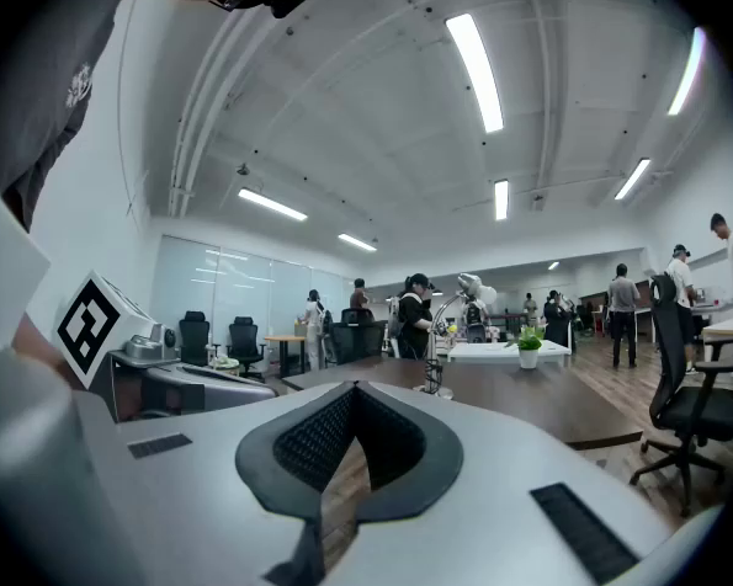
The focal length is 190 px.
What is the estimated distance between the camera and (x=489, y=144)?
215.2cm

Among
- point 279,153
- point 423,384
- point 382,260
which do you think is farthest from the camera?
point 382,260

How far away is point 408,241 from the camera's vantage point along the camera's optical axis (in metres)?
5.12

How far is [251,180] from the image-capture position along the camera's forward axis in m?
2.74

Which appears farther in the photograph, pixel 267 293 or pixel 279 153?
pixel 267 293

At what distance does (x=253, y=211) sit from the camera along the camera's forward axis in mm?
3424

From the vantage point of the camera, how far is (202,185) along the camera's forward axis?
2.60 m

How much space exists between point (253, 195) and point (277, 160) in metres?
0.95

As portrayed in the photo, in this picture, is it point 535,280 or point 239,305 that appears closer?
point 239,305

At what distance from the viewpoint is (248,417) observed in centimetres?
5.9

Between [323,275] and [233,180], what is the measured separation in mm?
2998

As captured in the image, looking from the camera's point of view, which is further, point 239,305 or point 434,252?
point 434,252

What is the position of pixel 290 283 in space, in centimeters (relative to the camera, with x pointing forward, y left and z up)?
(398.4, 171.3, 20.4)

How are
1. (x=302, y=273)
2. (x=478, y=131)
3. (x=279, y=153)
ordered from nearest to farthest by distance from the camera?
1. (x=478, y=131)
2. (x=279, y=153)
3. (x=302, y=273)

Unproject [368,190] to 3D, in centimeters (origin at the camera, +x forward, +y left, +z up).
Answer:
(355.9, -5.9, 213.3)

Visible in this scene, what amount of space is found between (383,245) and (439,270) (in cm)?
183.1

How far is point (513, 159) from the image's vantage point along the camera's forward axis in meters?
2.30

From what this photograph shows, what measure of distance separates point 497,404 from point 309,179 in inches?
158.91

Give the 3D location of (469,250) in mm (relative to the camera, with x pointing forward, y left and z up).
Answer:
(4209, -2556, 1039)

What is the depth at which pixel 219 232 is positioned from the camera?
290.0 cm

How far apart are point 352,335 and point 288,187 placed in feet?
10.22

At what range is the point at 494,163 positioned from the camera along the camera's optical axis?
249.4 cm

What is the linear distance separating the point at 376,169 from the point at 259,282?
3145mm
